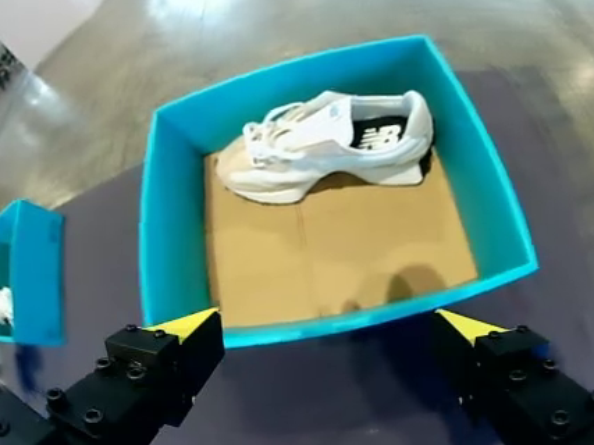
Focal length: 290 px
Question: How far does pixel (99, 276) lie from the point of view of this shot (mm)? Number only.
Answer: 463

Question: Compute the depth of pixel (411, 20) in camera coordinates. (in mm) Number only.
Answer: 1484

Question: Depth reading at pixel (267, 123) (mm)? Number only.
Answer: 334

Question: Say how far pixel (548, 57) is from pixel (99, 276). (in mm) Number only.
Answer: 2492

Question: What depth would a depth sensor at the camera report for pixel (196, 132) (mm)? Number only.
Answer: 405

Question: If I'm looking through this camera, how far away is pixel (298, 251) (mm)? Number only.
Answer: 383

Question: Quick one: depth of pixel (394, 100) (mm)? Number only.
Answer: 314

